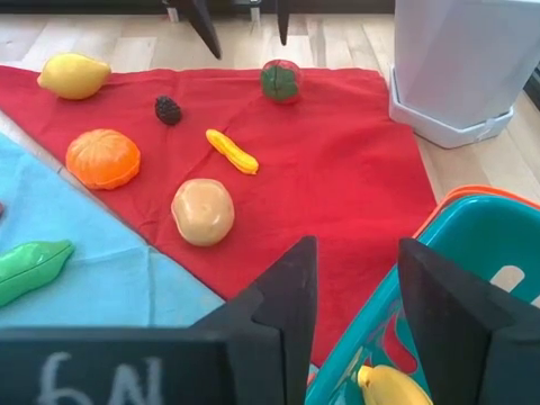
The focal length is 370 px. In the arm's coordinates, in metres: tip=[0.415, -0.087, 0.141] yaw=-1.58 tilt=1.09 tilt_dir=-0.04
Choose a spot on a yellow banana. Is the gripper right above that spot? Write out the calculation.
Yellow banana: pixel (388, 386)
Where the gripper would land: (337, 326)
Offset right in the image ≈ 0.036 m
Offset up in the image ≈ -0.002 m
Image right, in the arm's axes = (cos(yaw), sin(yaw)) = (cos(-1.58), sin(-1.58)) = (-0.009, -1.000)
Image up, in the arm's axes = (-sin(yaw), cos(yaw)) = (1.000, -0.009)
Move = offset right × image right + offset up × image up = 0.036 × (-0.009, -1.000) + (-0.002) × (1.000, -0.009) = (-0.002, -0.036) m
Target = tip + move = (0.415, -0.087) + (-0.002, -0.036) = (0.413, -0.123) m
Length of the move = √((-0.002)² + (-0.036)²) = 0.036 m
Lined up (within 0.02 m)? 0.036 ≥ 0.02, so no
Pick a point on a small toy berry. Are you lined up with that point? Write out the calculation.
Small toy berry: pixel (168, 111)
Where the gripper would land: (337, 326)
Offset right in the image ≈ -0.145 m
Offset up in the image ≈ 0.232 m
Image right, in the arm's axes = (cos(yaw), sin(yaw)) = (cos(-1.58), sin(-1.58)) = (-0.009, -1.000)
Image up, in the arm's axes = (-sin(yaw), cos(yaw)) = (1.000, -0.009)
Move = offset right × image right + offset up × image up = -0.145 × (-0.009, -1.000) + 0.232 × (1.000, -0.009) = (0.233, 0.143) m
Target = tip + move = (0.415, -0.087) + (0.233, 0.143) = (0.648, 0.056) m
Length of the move = √(0.233² + 0.143²) = 0.273 m
Lined up (within 0.02 m)? 0.273 ≥ 0.02, so no
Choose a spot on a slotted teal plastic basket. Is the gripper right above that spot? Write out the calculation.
Slotted teal plastic basket: pixel (497, 236)
Where the gripper would land: (337, 326)
Offset right in the image ≈ 0.099 m
Offset up in the image ≈ 0.067 m
Image right, in the arm's axes = (cos(yaw), sin(yaw)) = (cos(-1.58), sin(-1.58)) = (-0.009, -1.000)
Image up, in the arm's axes = (-sin(yaw), cos(yaw)) = (1.000, -0.009)
Move = offset right × image right + offset up × image up = 0.099 × (-0.009, -1.000) + 0.067 × (1.000, -0.009) = (0.066, -0.100) m
Target = tip + move = (0.415, -0.087) + (0.066, -0.100) = (0.481, -0.187) m
Length of the move = √(0.066² + (-0.100)²) = 0.120 m
Lined up (within 0.02 m)? 0.120 ≥ 0.02, so no
